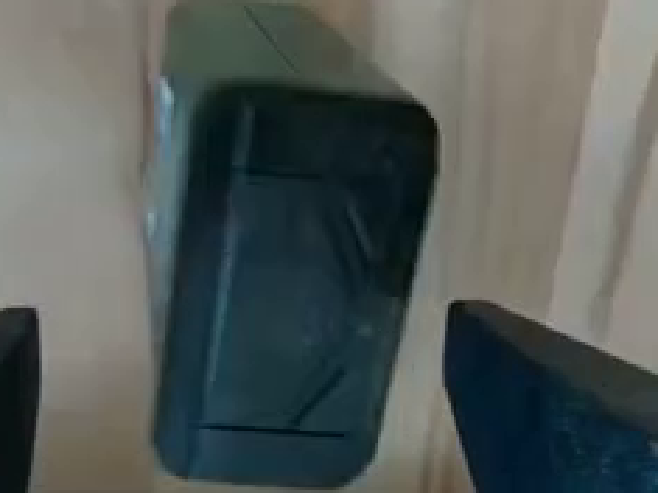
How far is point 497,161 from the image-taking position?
214 mm

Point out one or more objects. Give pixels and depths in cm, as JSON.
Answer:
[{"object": "small black block", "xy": [289, 242], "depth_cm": 11.1}]

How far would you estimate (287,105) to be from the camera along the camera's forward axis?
105 mm

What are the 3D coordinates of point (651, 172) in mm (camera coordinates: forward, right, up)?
(223, 71, 17)

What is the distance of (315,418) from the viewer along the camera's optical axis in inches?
4.79

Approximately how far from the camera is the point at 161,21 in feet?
0.604

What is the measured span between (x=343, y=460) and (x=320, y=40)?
6.3cm

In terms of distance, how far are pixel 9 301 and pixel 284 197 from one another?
11.7 centimetres

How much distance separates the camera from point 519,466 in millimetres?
93

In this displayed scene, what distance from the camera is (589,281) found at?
0.232m

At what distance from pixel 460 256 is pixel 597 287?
3.5 centimetres

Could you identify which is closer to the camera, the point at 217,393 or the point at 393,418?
the point at 217,393

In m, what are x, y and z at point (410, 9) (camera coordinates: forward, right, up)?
(0.195, 0.016, 0.050)

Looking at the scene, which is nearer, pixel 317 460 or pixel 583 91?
pixel 317 460

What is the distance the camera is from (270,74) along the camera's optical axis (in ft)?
0.360

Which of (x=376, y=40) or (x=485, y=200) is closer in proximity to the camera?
(x=376, y=40)

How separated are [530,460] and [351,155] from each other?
39 millimetres

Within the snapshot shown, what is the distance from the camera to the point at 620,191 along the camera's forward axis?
224 mm
